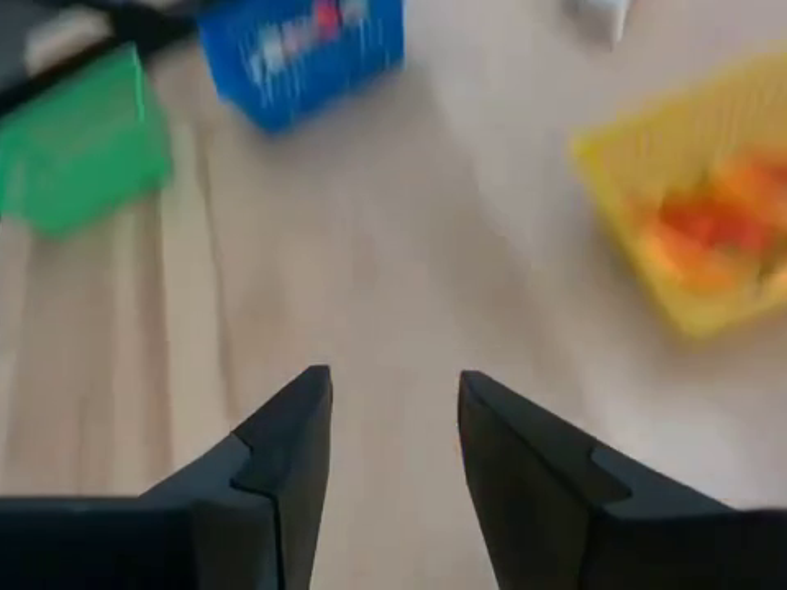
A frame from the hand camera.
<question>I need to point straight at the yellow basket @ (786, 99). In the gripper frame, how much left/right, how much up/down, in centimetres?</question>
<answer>right 20.8cm, up 5.7cm</answer>
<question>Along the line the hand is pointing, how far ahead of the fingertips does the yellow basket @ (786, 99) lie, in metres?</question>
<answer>0.187m</answer>
